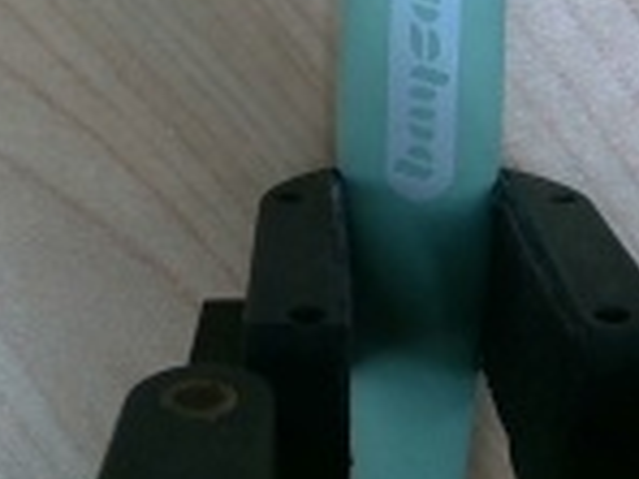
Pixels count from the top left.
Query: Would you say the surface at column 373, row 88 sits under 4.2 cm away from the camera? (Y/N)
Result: N.
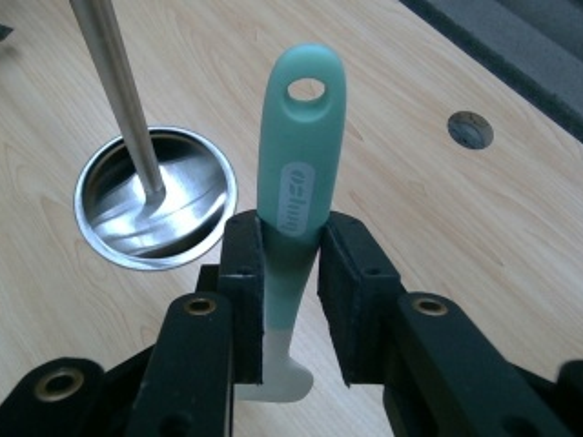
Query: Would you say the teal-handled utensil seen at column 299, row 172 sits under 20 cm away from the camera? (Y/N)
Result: Y.
